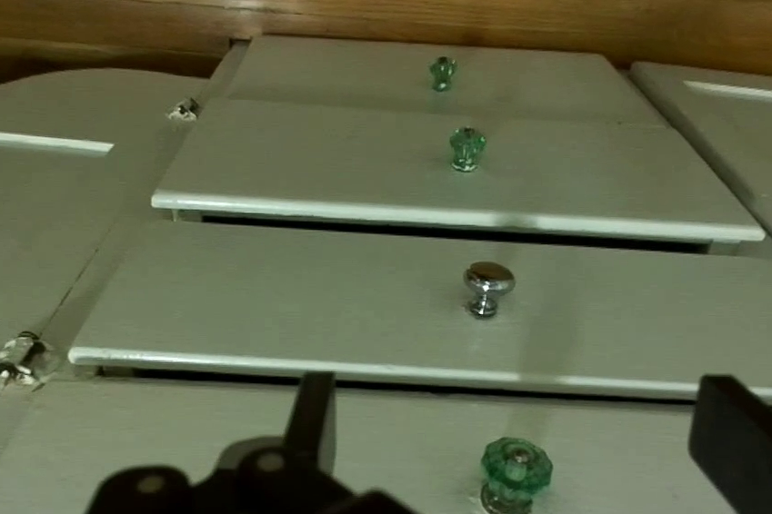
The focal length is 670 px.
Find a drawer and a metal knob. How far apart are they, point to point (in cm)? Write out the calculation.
Drawer: pixel (233, 299), depth ≈ 39.7 cm
Metal knob: pixel (487, 276), depth ≈ 38.9 cm
Offset in the image plane ≈ 15.1 cm
Depth offset = 39.7 − 38.9 = 0.8 cm
Total distance = √(offset in the image plane² + depth offset²) = √(15.1² + 0.8²) = 15.1 cm
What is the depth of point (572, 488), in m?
0.303
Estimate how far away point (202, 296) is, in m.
0.397
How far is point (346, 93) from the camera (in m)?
0.668
